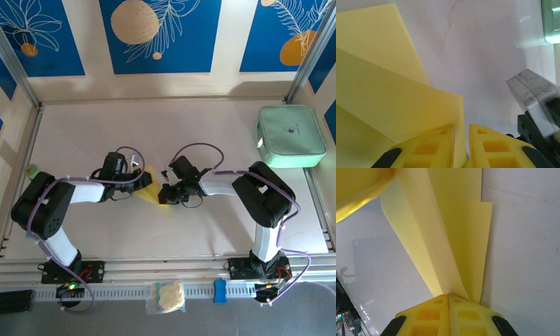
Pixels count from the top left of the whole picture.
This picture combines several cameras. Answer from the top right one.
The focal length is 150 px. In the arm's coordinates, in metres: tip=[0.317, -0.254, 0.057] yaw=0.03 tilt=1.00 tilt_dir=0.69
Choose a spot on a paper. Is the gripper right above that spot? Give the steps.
Paper: at (393, 91)
Going straight down, the gripper lands at: (425, 124)
Offset right in the image ≈ -0.026 m
Offset up in the image ≈ 0.026 m
Image right, in the arm's axes = (cos(yaw), sin(yaw)) = (cos(0.03), sin(0.03)) = (1.000, 0.030)
Image up, in the arm's axes = (-sin(yaw), cos(yaw)) = (-0.030, 1.000)
Move = offset right * image right + offset up * image up = -0.026 * (1.000, 0.030) + 0.026 * (-0.030, 1.000) = (-0.027, 0.025) m
New position = tip + move = (0.317, -0.254) + (-0.027, 0.025) = (0.290, -0.229) m
Distance to move = sqrt((-0.027)^2 + 0.025^2) = 0.037 m
Lined up (within 0.02 m)? 0.037 >= 0.02, so no
